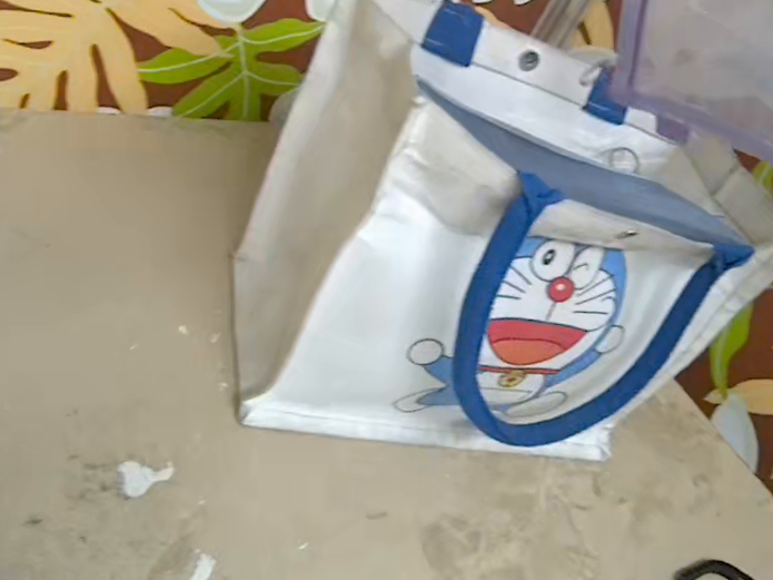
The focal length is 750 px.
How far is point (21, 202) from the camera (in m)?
0.525
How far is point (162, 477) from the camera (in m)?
0.423
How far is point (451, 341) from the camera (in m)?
0.467
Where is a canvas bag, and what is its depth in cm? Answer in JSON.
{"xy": [374, 266], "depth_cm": 42.8}
